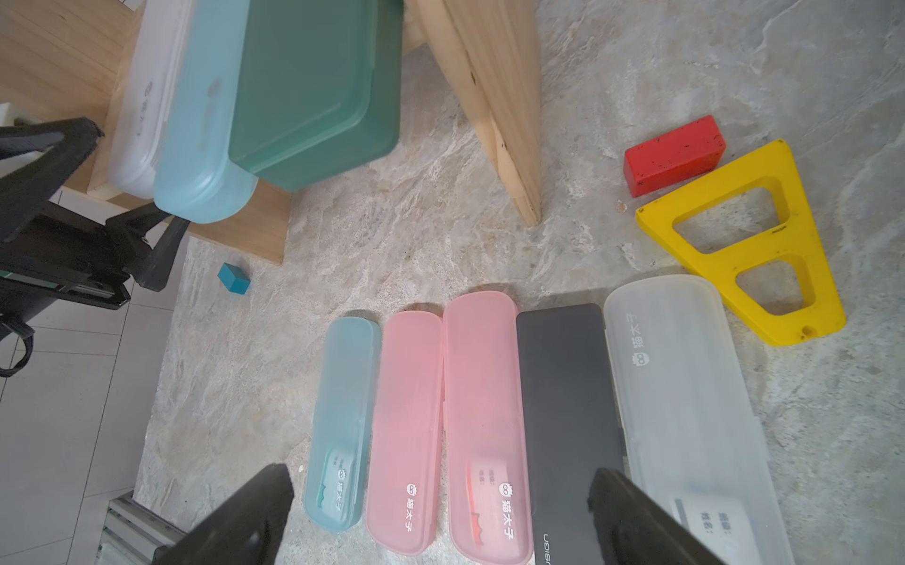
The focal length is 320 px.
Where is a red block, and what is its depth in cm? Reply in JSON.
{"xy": [683, 154], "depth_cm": 24.2}
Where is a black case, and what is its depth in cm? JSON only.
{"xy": [573, 434], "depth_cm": 24.8}
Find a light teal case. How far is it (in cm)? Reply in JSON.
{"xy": [344, 408], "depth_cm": 36.9}
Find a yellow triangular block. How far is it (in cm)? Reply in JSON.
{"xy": [765, 167], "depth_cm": 22.8}
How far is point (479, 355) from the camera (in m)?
0.302
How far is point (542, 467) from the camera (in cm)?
25.2
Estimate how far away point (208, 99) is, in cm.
16.2
